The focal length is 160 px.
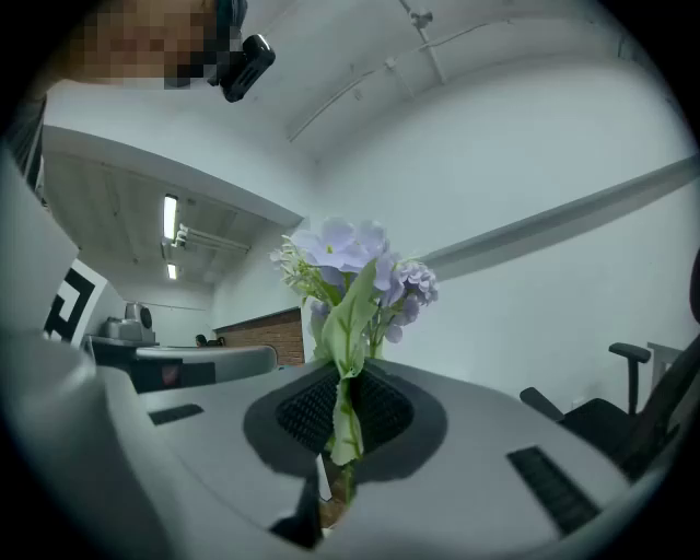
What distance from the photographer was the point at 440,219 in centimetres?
34.9

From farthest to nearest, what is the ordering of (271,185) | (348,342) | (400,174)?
(271,185), (400,174), (348,342)

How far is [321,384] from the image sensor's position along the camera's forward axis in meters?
0.075

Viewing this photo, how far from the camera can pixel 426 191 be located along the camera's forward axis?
0.358m

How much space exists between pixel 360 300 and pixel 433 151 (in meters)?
0.438

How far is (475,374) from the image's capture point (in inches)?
12.60

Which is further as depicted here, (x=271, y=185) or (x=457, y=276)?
(x=271, y=185)

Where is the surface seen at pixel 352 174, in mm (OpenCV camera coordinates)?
(7, -337, 485)

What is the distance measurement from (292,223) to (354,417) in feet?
2.098

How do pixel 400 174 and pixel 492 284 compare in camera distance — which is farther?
pixel 400 174

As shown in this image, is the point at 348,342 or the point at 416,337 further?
the point at 416,337

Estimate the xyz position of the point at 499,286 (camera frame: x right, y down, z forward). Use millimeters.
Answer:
(312, 17, 278)

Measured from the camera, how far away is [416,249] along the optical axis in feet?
1.324

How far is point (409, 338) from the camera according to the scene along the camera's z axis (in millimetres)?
448

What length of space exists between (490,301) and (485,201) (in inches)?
8.40

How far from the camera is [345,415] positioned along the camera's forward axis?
0.307 feet

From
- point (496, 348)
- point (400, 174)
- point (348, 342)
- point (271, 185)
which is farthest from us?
point (271, 185)

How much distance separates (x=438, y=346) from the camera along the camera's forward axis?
389mm

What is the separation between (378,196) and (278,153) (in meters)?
0.481

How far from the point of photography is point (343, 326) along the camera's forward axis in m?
0.097

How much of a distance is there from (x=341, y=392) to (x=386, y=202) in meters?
0.461

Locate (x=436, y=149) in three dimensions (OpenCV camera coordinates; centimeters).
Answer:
(20.9, -31.3, 31.3)

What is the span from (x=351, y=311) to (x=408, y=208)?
0.392 meters
